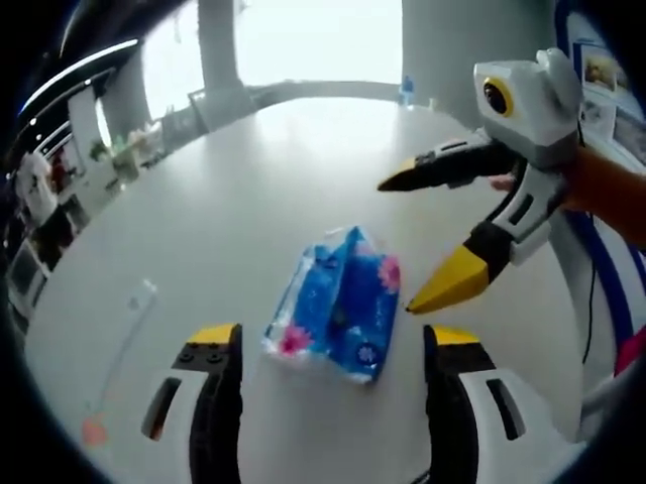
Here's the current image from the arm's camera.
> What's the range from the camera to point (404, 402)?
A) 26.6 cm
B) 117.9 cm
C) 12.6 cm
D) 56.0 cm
C
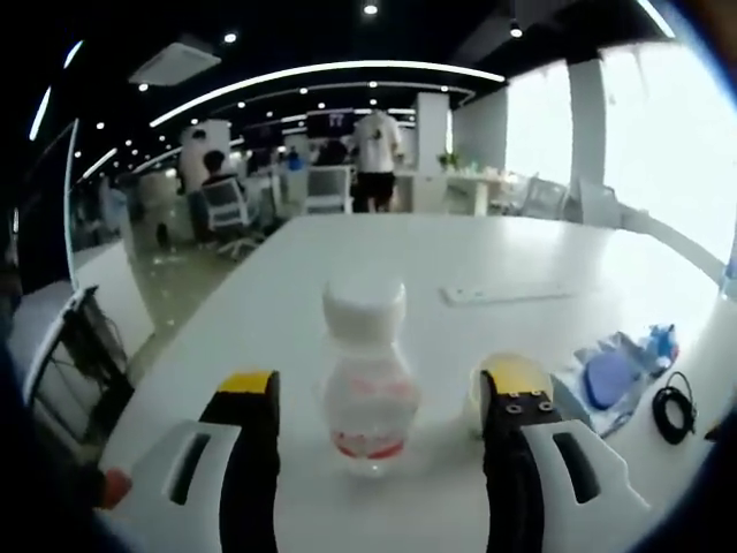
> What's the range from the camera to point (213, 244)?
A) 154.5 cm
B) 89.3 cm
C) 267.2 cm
C
